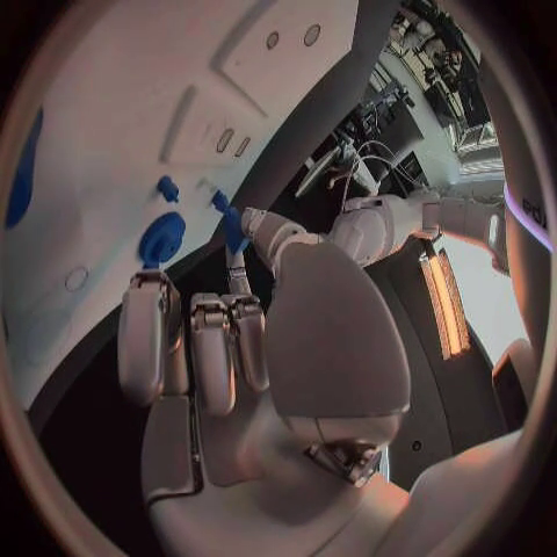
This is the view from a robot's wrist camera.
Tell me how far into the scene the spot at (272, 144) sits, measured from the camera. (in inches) 8.9 inches
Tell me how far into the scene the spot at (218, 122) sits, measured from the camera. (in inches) 4.0 inches
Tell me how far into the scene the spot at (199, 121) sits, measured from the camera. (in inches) 3.4 inches
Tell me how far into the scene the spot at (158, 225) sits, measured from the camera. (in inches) 5.2 inches
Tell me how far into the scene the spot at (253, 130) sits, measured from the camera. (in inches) 5.9 inches
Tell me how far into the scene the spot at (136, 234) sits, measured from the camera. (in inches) 4.5 inches
